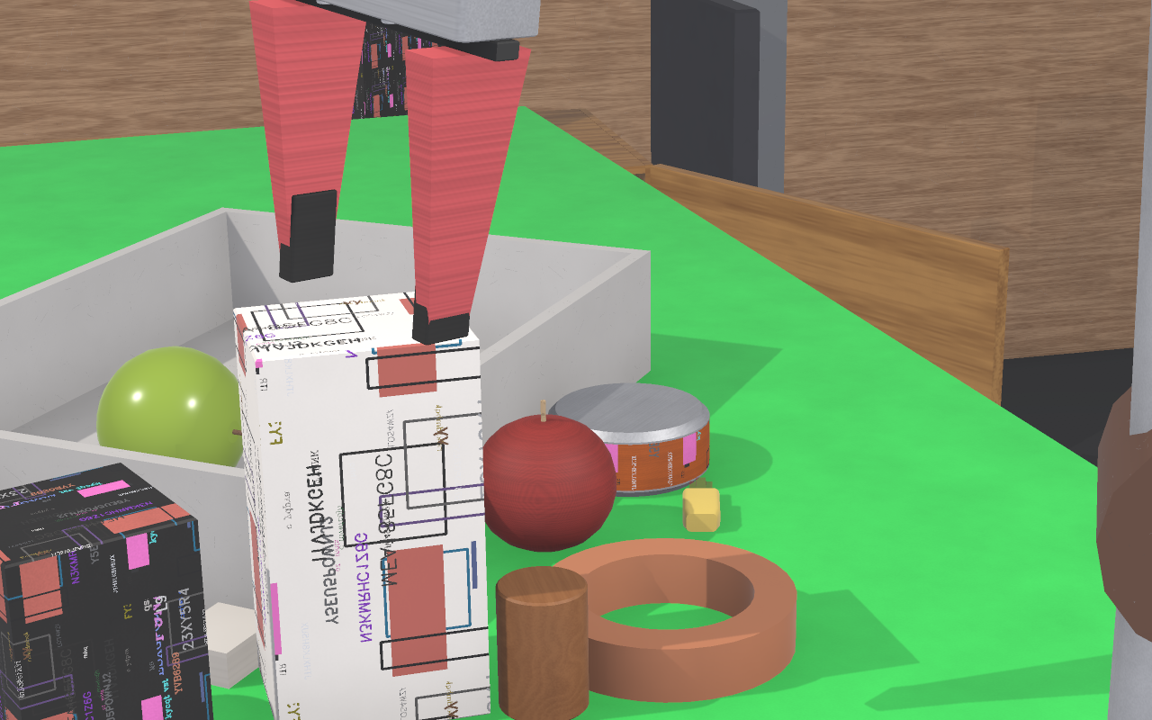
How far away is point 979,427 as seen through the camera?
1.115 m

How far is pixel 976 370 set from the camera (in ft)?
5.657

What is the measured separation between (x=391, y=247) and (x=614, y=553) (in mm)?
409

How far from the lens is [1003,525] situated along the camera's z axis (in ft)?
3.231

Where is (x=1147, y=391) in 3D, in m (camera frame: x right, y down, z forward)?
(0.175, 0.010, 0.615)

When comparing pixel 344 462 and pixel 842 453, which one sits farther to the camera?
pixel 842 453

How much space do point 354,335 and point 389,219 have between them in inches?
32.19

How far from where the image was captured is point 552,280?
47.83 inches

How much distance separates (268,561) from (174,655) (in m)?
0.068

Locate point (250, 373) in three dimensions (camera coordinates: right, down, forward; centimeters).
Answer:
(-12.3, 0.5, 75.8)

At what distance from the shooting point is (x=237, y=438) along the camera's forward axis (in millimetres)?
1009

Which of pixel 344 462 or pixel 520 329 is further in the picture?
pixel 520 329

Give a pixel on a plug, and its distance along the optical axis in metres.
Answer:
(701, 507), 0.982 metres

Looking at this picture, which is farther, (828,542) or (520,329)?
(520,329)

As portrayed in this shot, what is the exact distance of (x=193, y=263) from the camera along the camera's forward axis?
1270 mm

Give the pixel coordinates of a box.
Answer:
(364,511)

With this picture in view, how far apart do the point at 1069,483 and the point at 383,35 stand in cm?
111.1

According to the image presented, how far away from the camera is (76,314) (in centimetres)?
116.4

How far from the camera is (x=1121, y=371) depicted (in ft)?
13.088
